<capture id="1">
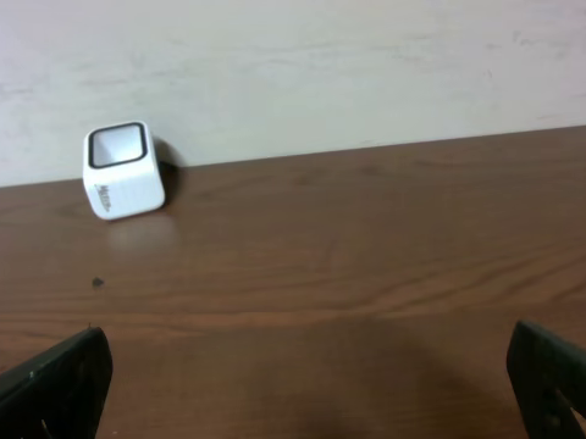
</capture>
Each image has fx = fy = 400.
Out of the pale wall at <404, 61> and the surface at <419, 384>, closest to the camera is the surface at <419, 384>.
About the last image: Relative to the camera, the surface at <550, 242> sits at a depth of 36.6 cm.
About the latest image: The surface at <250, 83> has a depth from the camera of 56.0 cm.
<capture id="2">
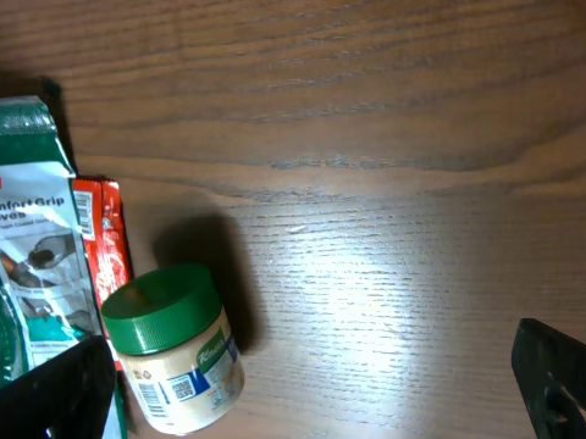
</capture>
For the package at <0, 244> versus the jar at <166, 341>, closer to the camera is the jar.
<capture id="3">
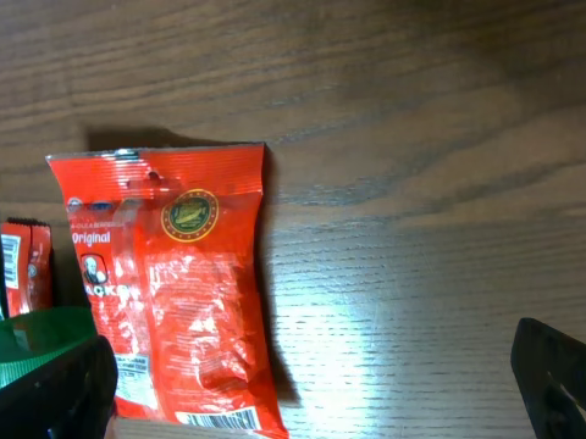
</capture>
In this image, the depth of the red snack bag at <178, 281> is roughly 19.2 cm.
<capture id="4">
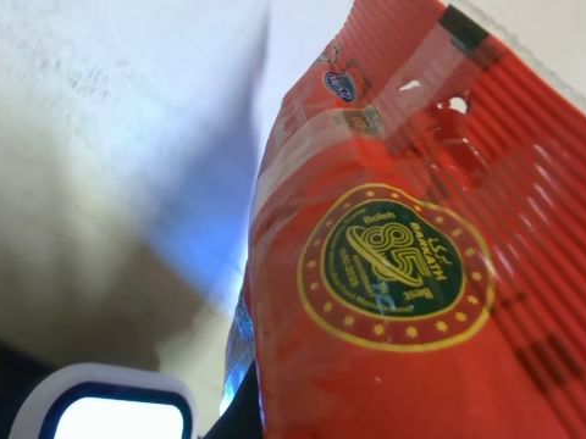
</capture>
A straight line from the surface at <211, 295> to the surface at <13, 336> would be 11.7 cm long.
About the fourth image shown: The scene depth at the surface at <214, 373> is 27.1 cm.
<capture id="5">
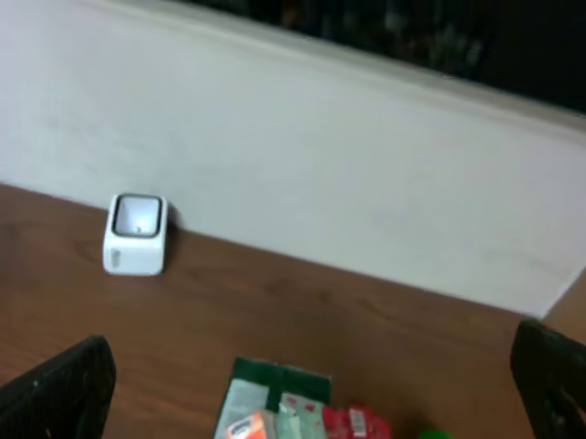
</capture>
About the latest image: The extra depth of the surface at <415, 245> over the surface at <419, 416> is 15.3 cm.
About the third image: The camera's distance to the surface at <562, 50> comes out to 16.0 cm.
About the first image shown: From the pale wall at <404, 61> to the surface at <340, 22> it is 10.3 cm.
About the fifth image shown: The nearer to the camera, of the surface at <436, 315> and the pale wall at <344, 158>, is the pale wall at <344, 158>.
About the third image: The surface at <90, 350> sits 8.8 cm from the camera.
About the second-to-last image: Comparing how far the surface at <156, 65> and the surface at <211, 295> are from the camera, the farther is the surface at <211, 295>.
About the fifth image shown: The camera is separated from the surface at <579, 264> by 68.9 cm.
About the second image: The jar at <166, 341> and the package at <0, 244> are 15.7 cm apart.
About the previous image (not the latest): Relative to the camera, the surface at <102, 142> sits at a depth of 16.9 cm.
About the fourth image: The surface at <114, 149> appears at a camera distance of 17.2 cm.
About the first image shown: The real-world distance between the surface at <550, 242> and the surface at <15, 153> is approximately 72.9 cm.
